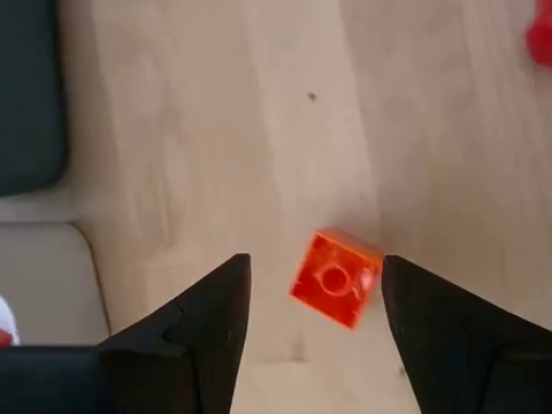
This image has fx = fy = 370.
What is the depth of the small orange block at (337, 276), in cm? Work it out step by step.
Real span ≈ 3.0 cm
Edge pixels: (304, 260), (369, 292)
Span in pixels = √((369 − 304)² + (292 − 260)²) = 72 px
Distance = focal length × real span / span in pixels = 370 × 3.0 / 72 = 15.4 cm
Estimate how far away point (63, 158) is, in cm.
22.4
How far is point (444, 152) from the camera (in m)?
0.159
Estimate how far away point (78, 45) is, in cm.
22.3
